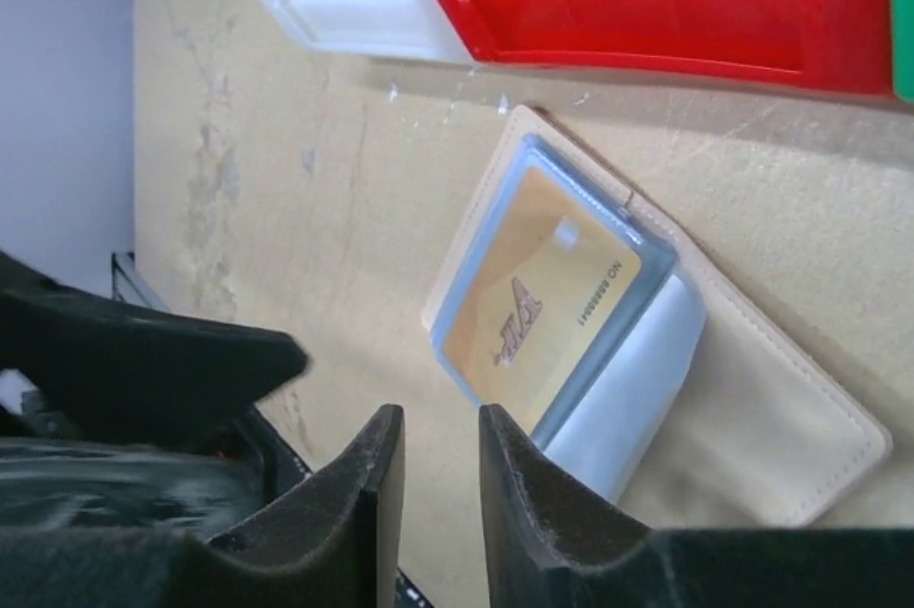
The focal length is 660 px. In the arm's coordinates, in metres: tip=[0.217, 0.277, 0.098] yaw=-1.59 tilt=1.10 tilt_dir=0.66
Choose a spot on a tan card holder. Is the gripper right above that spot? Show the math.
Tan card holder: pixel (770, 441)
Going straight down, the gripper lands at: (654, 375)
Offset right in the picture: about 0.034 m
Offset up in the picture: about -0.015 m
Picture right, in the arm's axes = (cos(yaw), sin(yaw)) = (cos(-1.59), sin(-1.59)) = (-0.019, -1.000)
Picture up, in the arm's axes = (-sin(yaw), cos(yaw)) = (1.000, -0.019)
Move = offset right * picture right + offset up * picture up = 0.034 * (-0.019, -1.000) + (-0.015) * (1.000, -0.019) = (-0.016, -0.034) m
Goal = tip + move = (0.217, 0.277) + (-0.016, -0.034) = (0.201, 0.243) m
Length of the move = sqrt((-0.016)^2 + (-0.034)^2) = 0.038 m
Lined up (within 0.02 m)? 0.038 >= 0.02, so no
